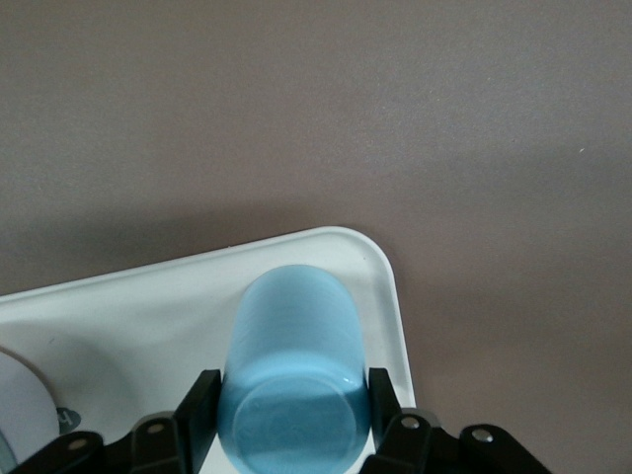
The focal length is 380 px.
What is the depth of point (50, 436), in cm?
19.5
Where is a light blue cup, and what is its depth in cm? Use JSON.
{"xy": [294, 415], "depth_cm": 12.8}
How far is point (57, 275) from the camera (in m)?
0.203
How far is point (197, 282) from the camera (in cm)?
20.8
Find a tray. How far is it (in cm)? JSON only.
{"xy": [119, 343], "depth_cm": 21.1}
